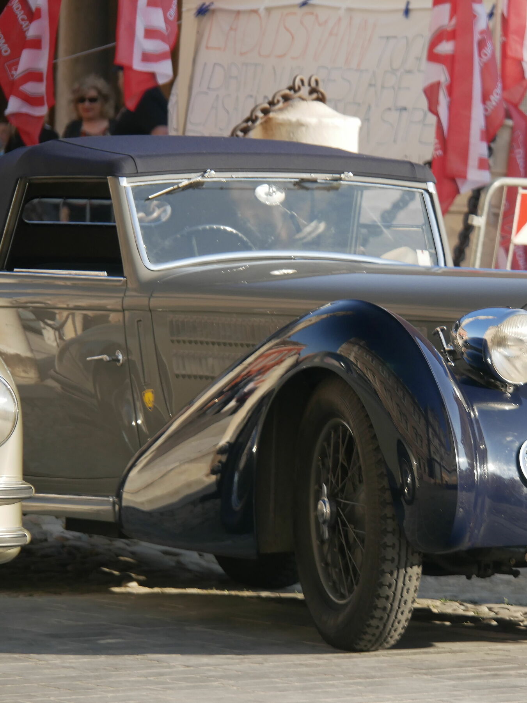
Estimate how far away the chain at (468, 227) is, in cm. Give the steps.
Edge pixels: (478, 187), (455, 266)
Real size: about 34.1 cm
Size in pixels = sqrt((478 - 455)^2 + (266 - 187)^2) = 82 px
Focal length: about 7340 px
Distance = focal length * real size / size in pixels = 7340 * 34.1 / 82 = 3052.4 cm
